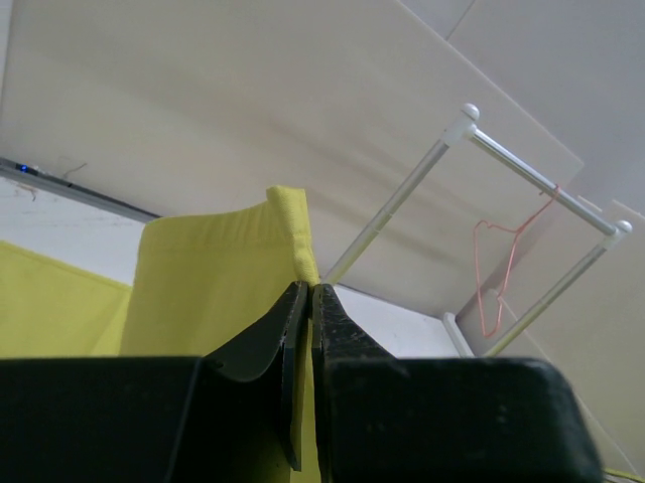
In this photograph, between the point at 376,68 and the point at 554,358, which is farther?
the point at 554,358

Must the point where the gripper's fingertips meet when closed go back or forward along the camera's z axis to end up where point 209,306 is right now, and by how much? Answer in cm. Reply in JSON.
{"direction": "forward", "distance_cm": 5.4}

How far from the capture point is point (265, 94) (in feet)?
2.304

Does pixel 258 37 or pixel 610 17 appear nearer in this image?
pixel 258 37

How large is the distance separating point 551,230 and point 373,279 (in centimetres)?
48.7

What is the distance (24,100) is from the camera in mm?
627

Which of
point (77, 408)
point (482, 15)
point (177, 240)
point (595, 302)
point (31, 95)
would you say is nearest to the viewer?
point (77, 408)

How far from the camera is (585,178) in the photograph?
3.310 ft

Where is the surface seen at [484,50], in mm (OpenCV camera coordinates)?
(310, -384, 763)

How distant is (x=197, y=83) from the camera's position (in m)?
0.666

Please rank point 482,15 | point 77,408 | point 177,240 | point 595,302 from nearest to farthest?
point 77,408 < point 177,240 < point 482,15 < point 595,302

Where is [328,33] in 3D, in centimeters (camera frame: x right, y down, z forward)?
(0.5, -36.5, 66.9)

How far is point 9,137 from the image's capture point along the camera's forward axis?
0.654 metres

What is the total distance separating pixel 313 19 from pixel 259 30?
0.304 feet

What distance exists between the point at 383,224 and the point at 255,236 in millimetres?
455

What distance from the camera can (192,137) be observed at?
718 mm

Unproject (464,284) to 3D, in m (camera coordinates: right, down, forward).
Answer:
(0.392, 0.105, 1.112)

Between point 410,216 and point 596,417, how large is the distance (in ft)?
1.886

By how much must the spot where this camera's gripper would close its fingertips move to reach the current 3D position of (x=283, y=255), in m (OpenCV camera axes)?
(-0.013, -0.013, 0.032)

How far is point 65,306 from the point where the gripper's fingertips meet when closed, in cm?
51.3

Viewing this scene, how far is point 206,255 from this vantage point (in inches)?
8.44

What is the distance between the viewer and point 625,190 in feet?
3.365

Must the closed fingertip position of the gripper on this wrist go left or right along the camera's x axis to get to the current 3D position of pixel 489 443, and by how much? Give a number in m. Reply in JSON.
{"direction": "right", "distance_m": 0.018}

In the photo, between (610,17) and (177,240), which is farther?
(610,17)

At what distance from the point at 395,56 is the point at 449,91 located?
13.8cm

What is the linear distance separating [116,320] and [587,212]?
81.4 centimetres

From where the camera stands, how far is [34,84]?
61.7 cm
